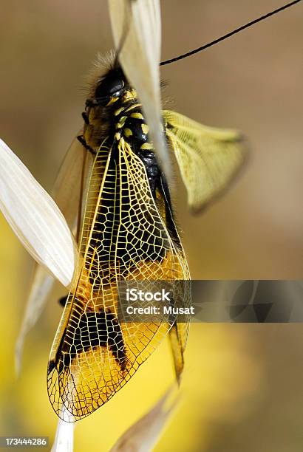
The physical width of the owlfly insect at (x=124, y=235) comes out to 0.011 meters.
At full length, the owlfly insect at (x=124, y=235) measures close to 0.029 meters.
